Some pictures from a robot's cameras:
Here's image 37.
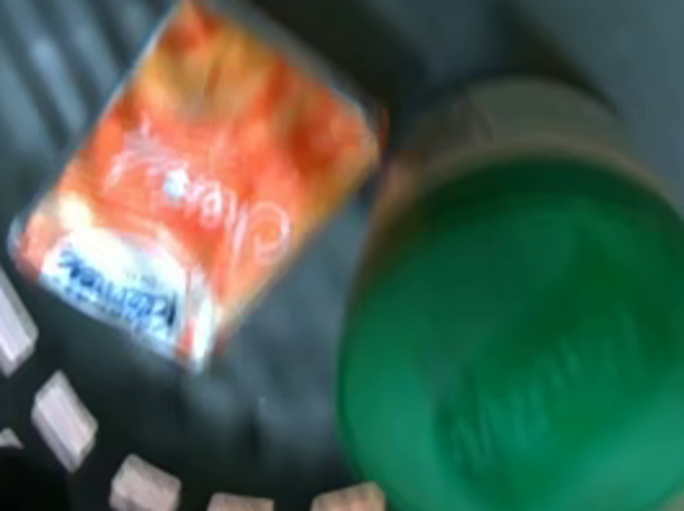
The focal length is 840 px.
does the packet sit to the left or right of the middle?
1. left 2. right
1
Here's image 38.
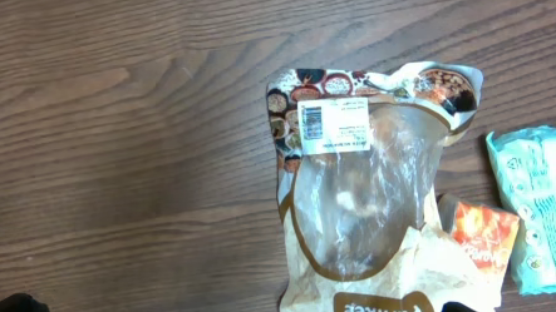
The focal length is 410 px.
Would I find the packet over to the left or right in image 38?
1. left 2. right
2
